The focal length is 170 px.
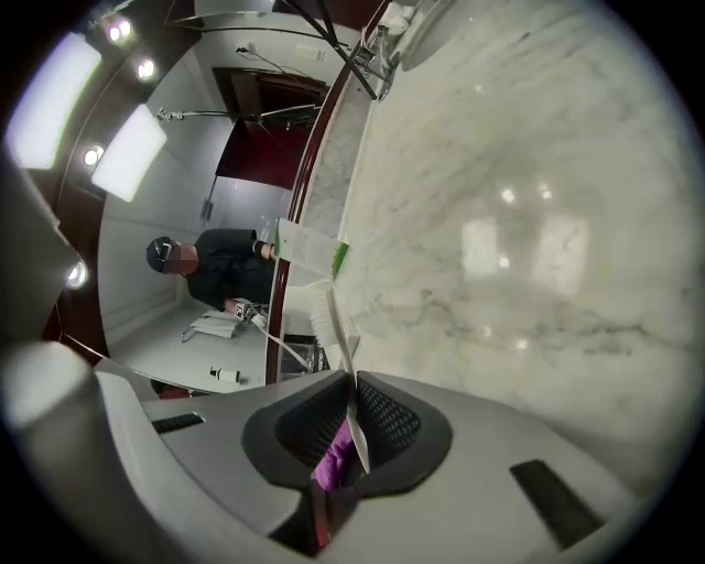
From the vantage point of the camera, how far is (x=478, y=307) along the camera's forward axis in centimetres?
7.8

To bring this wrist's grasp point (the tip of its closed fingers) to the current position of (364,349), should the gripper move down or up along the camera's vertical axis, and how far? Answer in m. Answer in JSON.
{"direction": "down", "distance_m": 0.024}

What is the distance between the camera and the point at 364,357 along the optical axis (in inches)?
7.57

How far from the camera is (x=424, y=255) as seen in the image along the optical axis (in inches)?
4.93

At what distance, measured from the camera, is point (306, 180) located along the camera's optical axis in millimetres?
346

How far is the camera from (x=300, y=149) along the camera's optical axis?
1385mm

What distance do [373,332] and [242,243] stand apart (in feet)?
3.336

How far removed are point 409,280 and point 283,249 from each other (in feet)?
0.944

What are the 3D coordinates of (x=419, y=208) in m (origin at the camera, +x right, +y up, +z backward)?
(0.058, 0.071, -0.137)

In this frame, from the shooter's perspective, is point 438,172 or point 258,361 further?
point 258,361

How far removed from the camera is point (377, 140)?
268 millimetres

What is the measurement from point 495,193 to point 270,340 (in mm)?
481

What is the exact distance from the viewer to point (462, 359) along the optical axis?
8.1 cm

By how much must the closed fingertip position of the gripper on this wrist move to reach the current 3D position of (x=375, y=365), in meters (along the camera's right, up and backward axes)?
(0.028, -0.030, -0.060)

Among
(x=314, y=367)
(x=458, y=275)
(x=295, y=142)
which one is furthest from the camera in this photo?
(x=295, y=142)

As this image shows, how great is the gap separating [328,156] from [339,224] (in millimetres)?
176

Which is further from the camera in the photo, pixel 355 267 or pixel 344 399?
pixel 355 267

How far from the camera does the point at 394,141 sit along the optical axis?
0.650 ft

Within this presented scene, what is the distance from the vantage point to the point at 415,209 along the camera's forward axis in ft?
0.466

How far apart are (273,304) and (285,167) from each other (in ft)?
5.521

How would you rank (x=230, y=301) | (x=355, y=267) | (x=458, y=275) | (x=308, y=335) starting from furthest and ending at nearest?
1. (x=230, y=301)
2. (x=308, y=335)
3. (x=355, y=267)
4. (x=458, y=275)

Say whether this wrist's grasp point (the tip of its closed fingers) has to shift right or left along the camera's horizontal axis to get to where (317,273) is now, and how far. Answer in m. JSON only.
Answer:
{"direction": "left", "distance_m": 0.081}

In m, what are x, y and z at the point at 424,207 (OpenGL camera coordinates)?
(0.060, 0.069, -0.131)

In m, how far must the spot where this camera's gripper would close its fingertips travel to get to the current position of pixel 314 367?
0.296

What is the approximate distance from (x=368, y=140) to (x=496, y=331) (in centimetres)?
45.7

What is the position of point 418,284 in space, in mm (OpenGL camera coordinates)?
(50, 2, -128)
